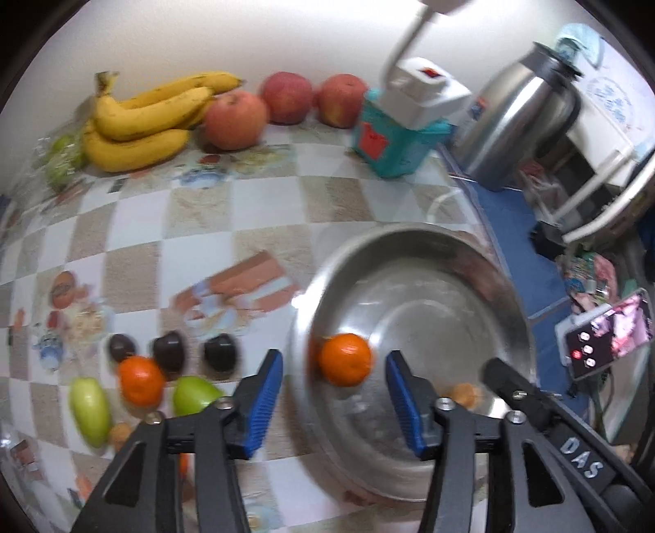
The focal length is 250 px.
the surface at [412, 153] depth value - 23 centimetres.
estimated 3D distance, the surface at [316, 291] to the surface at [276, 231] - 8 centimetres.
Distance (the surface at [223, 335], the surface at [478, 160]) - 39 centimetres.
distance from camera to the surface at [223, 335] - 15 centimetres.
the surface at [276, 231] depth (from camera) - 20 centimetres.
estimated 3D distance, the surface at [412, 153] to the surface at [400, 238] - 11 centimetres.
